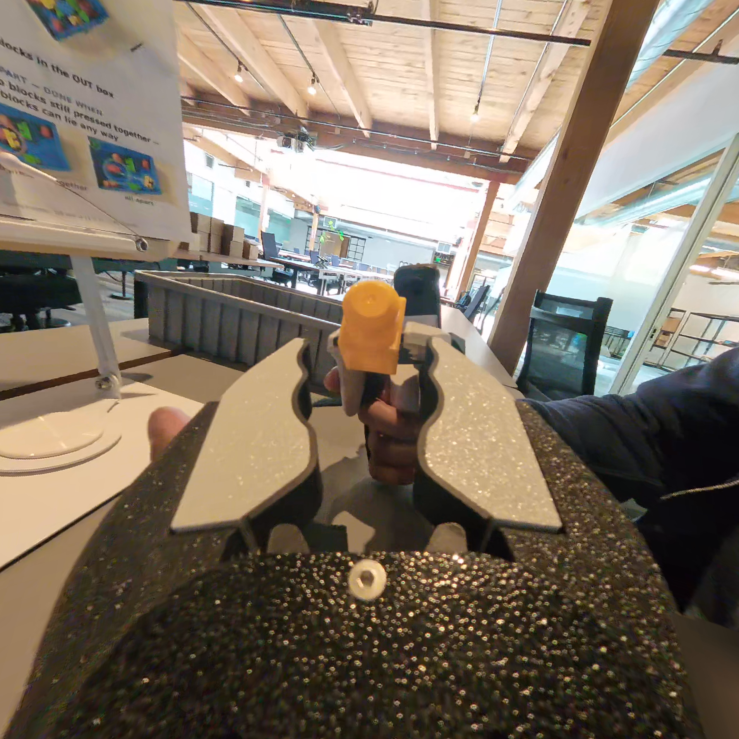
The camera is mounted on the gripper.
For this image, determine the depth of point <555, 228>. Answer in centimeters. 155.6 cm.
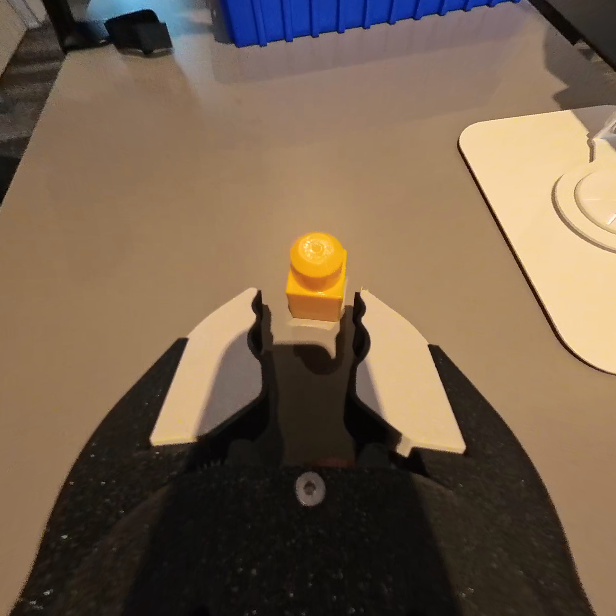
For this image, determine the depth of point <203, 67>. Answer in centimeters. 30.0 cm.
